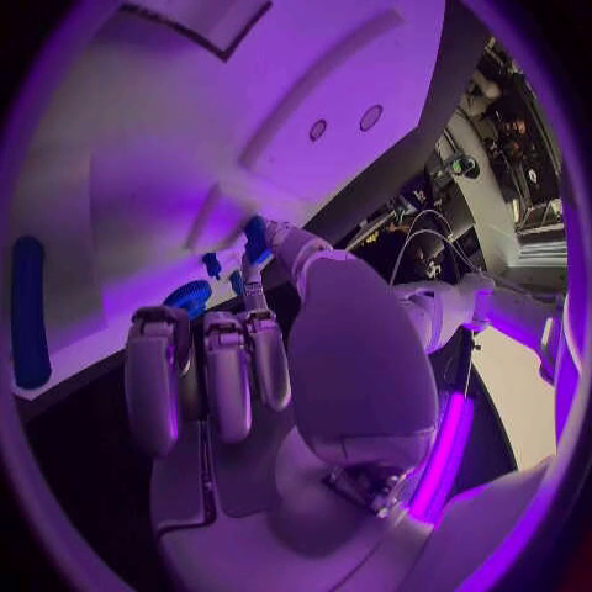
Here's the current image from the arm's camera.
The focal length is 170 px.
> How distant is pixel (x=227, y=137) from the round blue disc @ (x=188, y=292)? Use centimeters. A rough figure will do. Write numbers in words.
Thirteen centimetres
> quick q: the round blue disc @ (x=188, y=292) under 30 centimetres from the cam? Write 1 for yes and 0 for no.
1
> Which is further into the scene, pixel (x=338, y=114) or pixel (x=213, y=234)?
Pixel (x=213, y=234)
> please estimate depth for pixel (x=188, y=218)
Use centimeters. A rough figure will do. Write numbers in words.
Nine centimetres
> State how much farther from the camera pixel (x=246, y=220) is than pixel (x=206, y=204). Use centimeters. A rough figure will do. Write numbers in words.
Four centimetres
